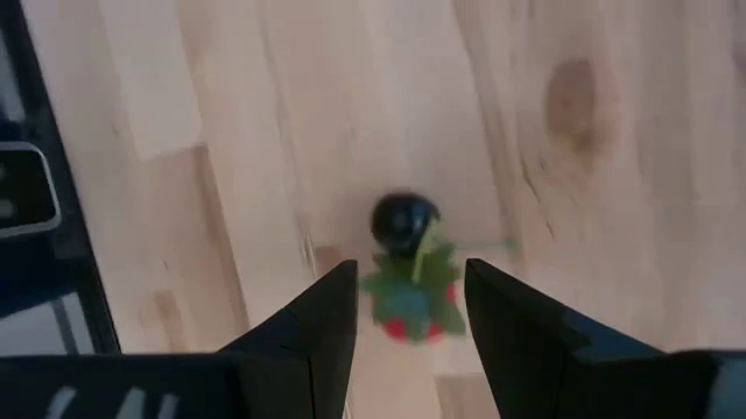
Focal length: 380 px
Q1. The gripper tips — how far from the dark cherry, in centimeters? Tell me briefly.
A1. Something like 4.0 cm.

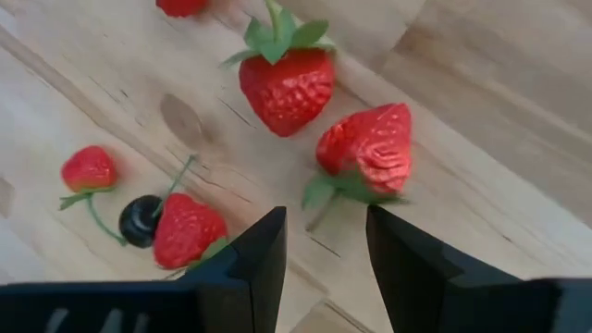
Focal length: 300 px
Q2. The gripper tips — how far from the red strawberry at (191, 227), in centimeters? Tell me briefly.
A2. Something like 6.0 cm.

